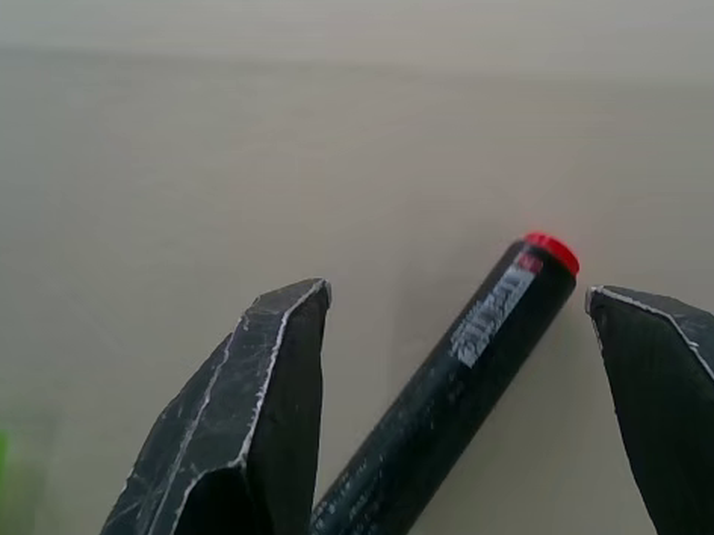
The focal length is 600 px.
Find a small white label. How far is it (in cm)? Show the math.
Pixel: (487, 315)
Edge pixels: (457, 357), (521, 267)
Size in the image = sqrt((521 - 457)**2 + (357 - 267)**2) = 110 px
True size ~ 2.5 cm
Depth = focal length * true size / size in the image = 600 * 2.5 / 110 = 13.6 cm
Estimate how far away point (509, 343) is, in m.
0.129
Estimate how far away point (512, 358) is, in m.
0.129
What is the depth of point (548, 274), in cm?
13.4
